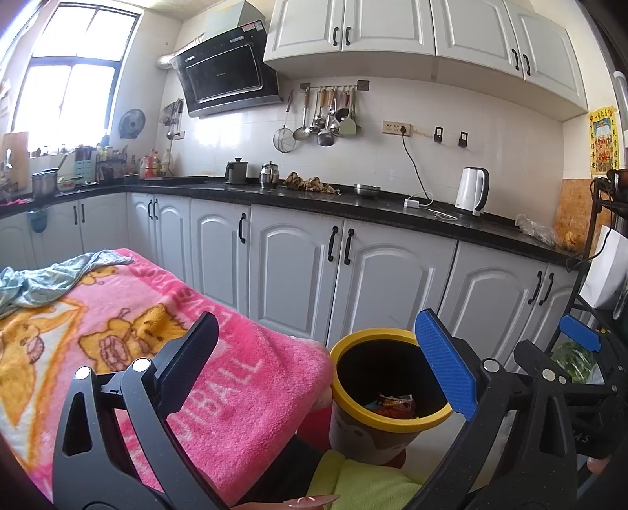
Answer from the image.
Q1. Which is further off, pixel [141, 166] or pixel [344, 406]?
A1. Looks like pixel [141, 166].

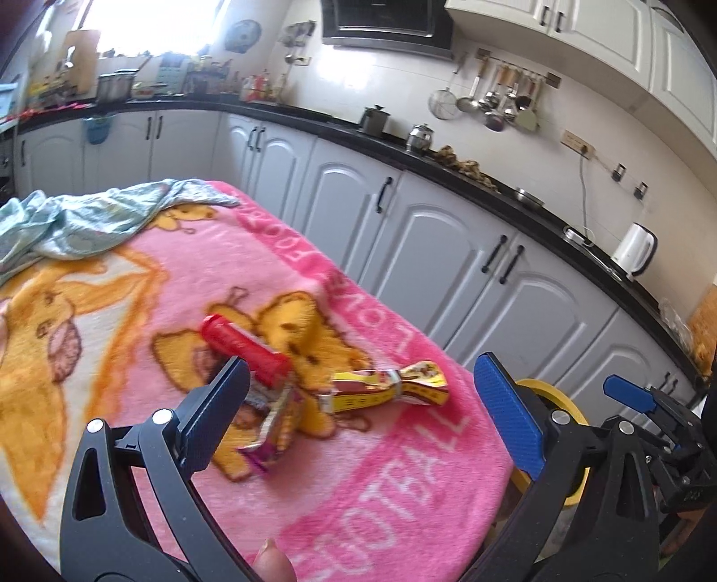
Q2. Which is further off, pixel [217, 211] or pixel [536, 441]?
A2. Looks like pixel [217, 211].

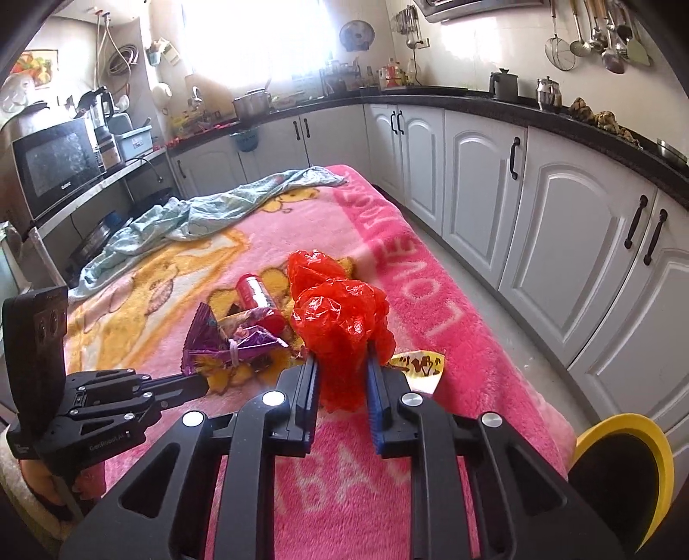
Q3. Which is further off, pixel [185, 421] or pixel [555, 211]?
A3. Looks like pixel [555, 211].

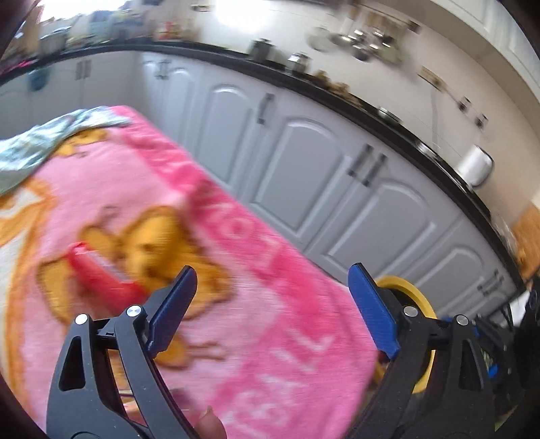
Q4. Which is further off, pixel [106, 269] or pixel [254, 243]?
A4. Looks like pixel [254, 243].

